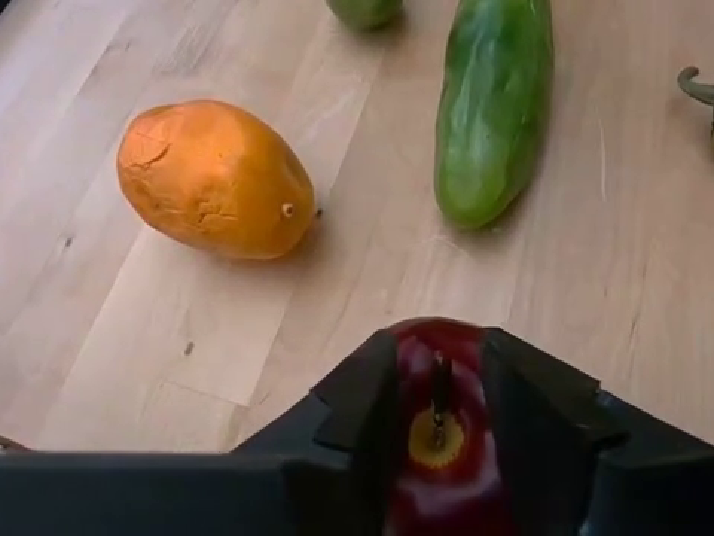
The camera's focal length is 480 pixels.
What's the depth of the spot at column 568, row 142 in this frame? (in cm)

Looks like 21.1 centimetres.

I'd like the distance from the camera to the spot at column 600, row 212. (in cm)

Looks like 19.5 centimetres.

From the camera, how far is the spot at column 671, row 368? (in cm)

16.5 centimetres or so.

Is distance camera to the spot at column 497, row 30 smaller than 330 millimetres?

Yep

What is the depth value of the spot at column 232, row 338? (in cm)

Its depth is about 21.4 centimetres.

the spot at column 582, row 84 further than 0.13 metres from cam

Yep

